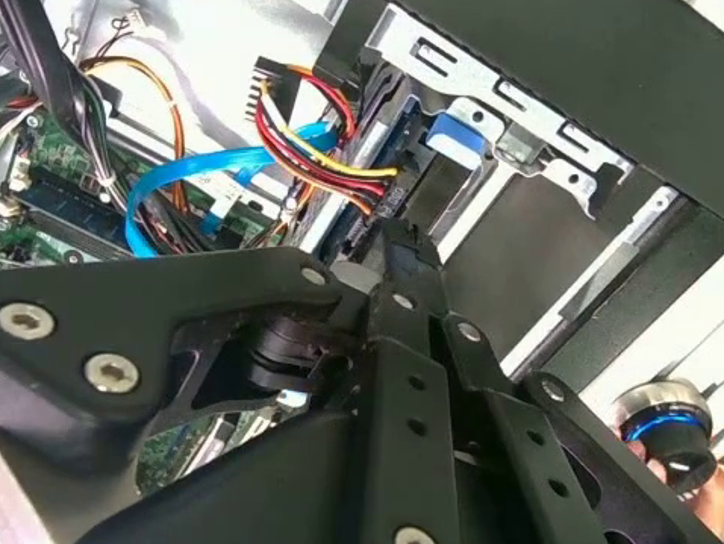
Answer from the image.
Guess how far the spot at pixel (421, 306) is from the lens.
12.6 cm
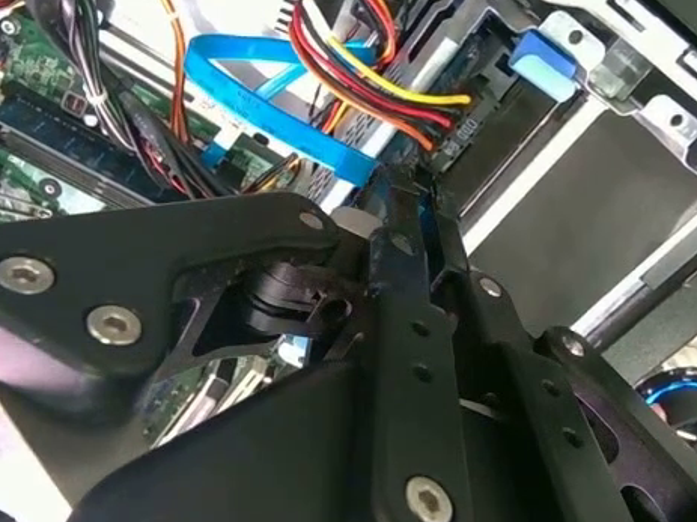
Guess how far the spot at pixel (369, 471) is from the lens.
6.4 cm
